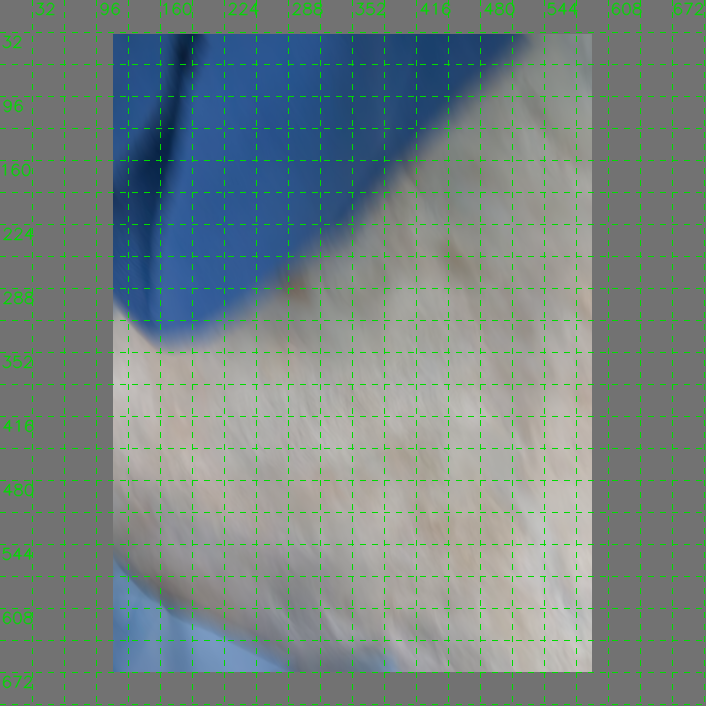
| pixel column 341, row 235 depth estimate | 24.6 cm |
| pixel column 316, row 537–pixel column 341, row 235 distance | 11.9 cm |
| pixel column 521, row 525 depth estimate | 22.5 cm |
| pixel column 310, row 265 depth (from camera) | 25.1 cm |
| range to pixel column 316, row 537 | 25.2 cm |
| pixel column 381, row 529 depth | 24.3 cm |
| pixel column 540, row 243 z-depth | 22.4 cm |
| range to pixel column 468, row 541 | 23.1 cm |
